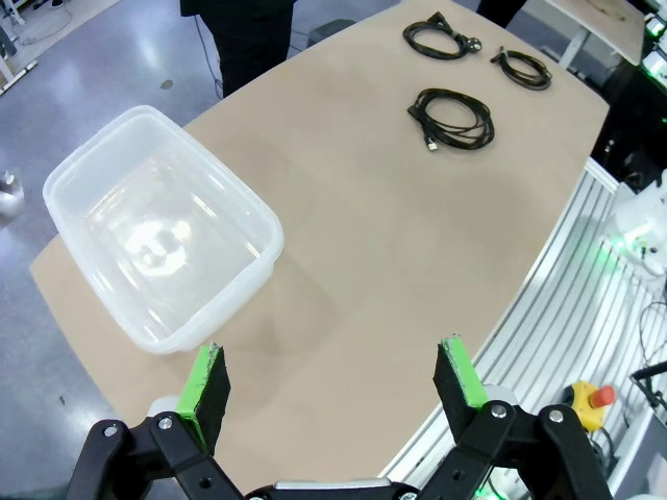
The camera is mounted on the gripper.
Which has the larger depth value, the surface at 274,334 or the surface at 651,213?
The surface at 651,213

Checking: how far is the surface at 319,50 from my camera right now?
Approx. 714 millimetres

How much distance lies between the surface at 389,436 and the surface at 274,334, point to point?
Approx. 196 millimetres

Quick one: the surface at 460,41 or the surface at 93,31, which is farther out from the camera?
The surface at 93,31

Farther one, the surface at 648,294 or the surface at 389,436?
The surface at 648,294

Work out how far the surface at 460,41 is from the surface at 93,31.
Approx. 2895 millimetres

